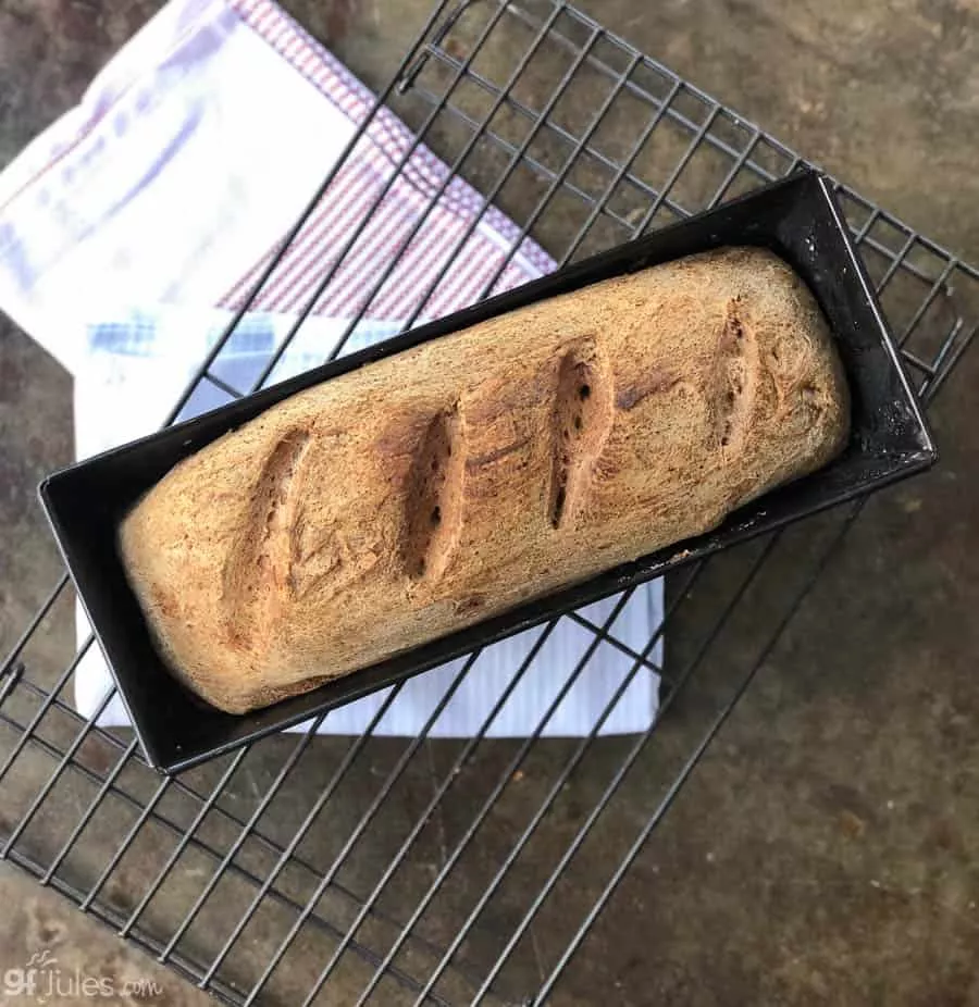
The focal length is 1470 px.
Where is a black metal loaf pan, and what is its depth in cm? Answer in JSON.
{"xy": [745, 218], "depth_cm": 54.2}
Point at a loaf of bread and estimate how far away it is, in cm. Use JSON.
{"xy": [484, 471], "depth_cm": 50.1}
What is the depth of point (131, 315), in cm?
63.1
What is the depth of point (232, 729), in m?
0.538
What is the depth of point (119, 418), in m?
0.629
